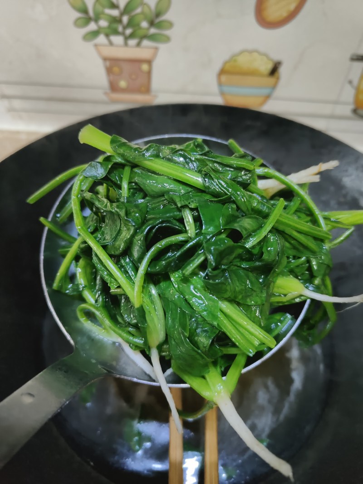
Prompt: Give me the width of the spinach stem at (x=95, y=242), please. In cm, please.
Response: 0.6

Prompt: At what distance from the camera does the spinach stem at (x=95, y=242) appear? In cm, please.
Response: 31.7

